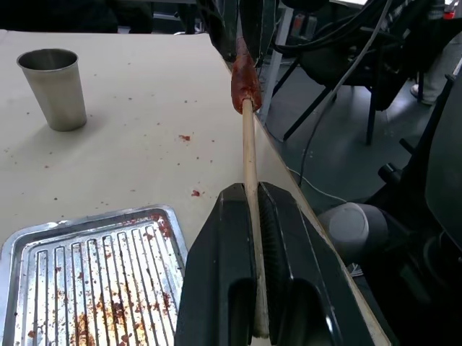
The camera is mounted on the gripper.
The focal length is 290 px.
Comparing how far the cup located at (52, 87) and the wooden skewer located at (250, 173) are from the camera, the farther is the cup.
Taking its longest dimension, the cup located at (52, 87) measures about 3.8 in.
